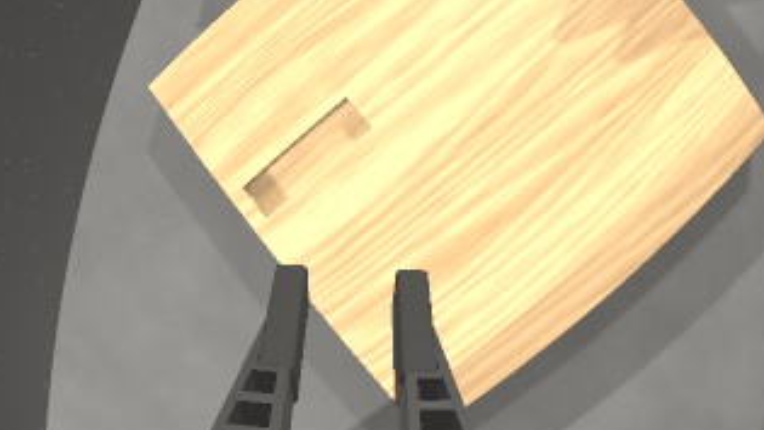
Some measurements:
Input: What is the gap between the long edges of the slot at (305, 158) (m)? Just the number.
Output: 0.017
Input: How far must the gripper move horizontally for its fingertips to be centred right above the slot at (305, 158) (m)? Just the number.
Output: 0.048
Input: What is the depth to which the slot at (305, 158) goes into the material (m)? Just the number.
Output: 0.007
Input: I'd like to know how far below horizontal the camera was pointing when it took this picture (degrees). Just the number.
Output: 84
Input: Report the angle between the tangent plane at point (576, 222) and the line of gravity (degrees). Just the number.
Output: 90
